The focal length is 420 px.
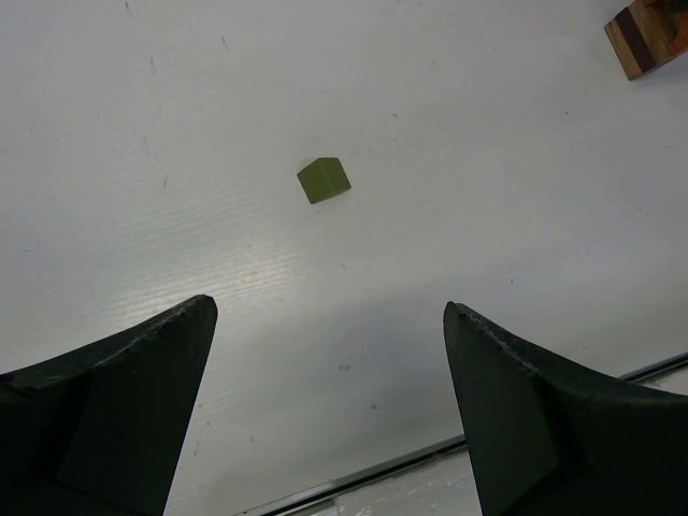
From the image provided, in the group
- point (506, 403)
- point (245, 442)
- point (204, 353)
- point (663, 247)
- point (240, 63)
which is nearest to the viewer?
point (506, 403)

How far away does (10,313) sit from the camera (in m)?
0.32

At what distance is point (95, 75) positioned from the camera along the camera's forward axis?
1.140 feet

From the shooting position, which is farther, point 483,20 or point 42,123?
point 483,20

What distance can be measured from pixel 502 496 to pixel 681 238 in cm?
41.7

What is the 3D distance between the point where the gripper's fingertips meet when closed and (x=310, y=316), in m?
0.20

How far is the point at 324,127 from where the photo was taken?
14.38 inches

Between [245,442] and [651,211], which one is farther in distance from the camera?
[651,211]

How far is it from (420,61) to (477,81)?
5.6cm

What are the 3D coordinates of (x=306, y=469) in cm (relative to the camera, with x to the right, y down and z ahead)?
(-3.0, 16.5, 33.4)

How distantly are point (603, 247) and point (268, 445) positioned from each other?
13.41 inches

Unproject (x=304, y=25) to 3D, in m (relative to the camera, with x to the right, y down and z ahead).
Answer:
(-0.035, -0.211, 0.373)

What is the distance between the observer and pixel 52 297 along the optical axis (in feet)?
1.07

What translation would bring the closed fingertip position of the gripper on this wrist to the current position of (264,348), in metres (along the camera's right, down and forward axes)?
(-0.058, 0.053, 0.191)

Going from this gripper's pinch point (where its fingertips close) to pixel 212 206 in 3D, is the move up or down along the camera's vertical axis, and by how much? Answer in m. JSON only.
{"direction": "up", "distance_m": 0.062}

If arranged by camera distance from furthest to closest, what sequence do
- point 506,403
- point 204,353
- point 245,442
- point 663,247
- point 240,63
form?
point 663,247, point 240,63, point 245,442, point 204,353, point 506,403

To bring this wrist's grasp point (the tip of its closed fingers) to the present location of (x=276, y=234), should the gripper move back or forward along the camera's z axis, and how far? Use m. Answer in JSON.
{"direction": "forward", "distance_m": 0.202}

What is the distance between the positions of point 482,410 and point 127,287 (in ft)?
1.01

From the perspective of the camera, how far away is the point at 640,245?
0.39 m

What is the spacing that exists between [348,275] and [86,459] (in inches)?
11.10

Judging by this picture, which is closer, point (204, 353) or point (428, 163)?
point (204, 353)

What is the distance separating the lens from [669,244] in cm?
39.0

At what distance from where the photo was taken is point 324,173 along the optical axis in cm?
34.3

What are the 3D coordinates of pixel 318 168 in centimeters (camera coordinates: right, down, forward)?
(-2.1, -7.6, 34.5)

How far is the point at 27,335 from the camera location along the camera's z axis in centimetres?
32.2

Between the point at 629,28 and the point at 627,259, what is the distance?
0.21m

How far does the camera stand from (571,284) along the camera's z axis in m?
0.38
